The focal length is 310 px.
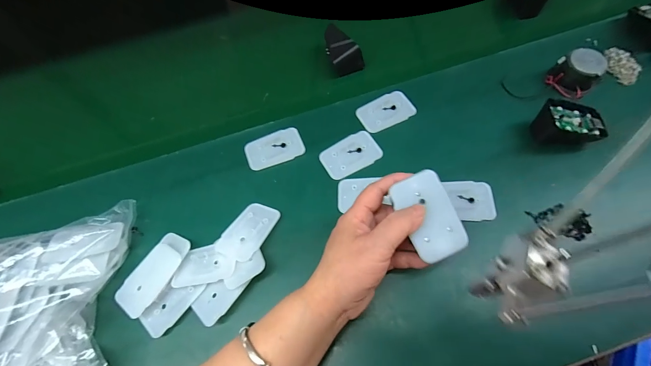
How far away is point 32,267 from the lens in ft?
0.94

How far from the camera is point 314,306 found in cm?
23.0

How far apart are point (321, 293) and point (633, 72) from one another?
480 mm

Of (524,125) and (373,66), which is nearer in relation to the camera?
(524,125)

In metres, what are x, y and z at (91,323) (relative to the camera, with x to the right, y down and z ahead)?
(-0.232, 0.139, 0.306)

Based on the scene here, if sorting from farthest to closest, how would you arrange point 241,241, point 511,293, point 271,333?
1. point 241,241
2. point 271,333
3. point 511,293

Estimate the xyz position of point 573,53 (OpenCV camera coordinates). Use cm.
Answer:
(30.1, -15.7, 37.5)

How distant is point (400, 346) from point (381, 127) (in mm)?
243

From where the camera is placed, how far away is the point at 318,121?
397 millimetres

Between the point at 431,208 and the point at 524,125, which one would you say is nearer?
the point at 431,208

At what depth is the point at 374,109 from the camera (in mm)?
400

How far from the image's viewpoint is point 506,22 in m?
0.49

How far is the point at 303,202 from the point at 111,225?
0.20 meters

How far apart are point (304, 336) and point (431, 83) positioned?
345 mm

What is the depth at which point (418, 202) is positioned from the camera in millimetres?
256

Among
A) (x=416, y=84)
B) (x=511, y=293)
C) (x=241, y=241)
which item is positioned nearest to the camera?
(x=511, y=293)

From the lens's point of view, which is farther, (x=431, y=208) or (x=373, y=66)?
(x=373, y=66)

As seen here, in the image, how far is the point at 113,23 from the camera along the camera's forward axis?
2.102ft

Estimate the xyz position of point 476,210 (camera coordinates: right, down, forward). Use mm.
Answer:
(163, 30, 335)

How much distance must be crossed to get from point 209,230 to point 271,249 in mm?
80

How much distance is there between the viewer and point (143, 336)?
0.29m

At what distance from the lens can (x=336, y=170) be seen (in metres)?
0.37

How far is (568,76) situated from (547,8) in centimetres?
15.5
